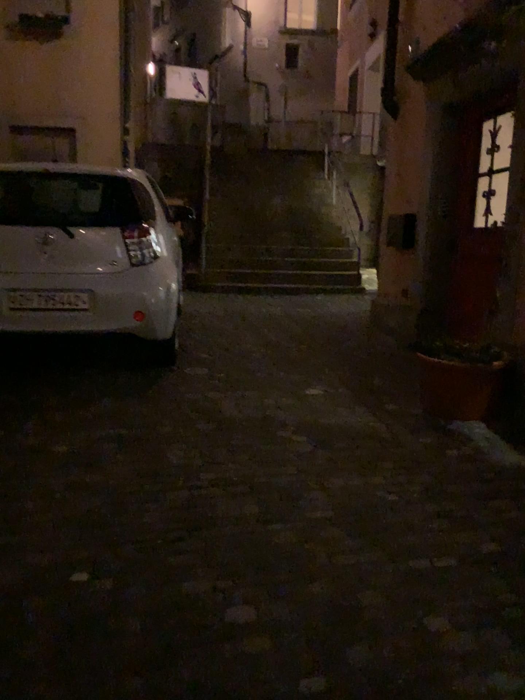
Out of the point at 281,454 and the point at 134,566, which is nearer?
the point at 134,566

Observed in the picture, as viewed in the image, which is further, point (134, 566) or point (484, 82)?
point (484, 82)

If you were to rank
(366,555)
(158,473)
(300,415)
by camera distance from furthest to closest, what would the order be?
(300,415)
(158,473)
(366,555)

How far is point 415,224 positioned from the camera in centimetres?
495

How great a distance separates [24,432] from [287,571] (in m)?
1.76

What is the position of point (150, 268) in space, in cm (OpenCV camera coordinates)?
(-75, -50, 392)

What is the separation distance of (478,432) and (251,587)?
1.79m

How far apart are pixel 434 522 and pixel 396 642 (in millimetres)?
706

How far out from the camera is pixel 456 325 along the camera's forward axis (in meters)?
3.73

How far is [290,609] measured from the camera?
183 cm

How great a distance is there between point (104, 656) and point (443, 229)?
3.96 m

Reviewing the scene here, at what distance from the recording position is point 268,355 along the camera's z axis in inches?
177

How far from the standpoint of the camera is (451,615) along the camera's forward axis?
1822 mm

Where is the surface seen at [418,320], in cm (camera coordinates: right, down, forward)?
(133, -19, 490)

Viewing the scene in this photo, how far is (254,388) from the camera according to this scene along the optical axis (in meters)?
3.80

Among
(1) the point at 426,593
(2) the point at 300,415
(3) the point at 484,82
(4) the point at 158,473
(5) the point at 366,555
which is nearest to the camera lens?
(1) the point at 426,593

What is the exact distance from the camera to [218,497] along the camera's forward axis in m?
2.49

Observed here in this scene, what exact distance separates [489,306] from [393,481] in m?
1.75

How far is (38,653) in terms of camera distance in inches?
64.7

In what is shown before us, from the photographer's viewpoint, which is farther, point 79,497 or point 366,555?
point 79,497

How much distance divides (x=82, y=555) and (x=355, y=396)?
2.10 meters

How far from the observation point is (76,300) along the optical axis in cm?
384

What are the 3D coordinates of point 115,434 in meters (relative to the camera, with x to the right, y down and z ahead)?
(-0.78, 0.49, 3.08)
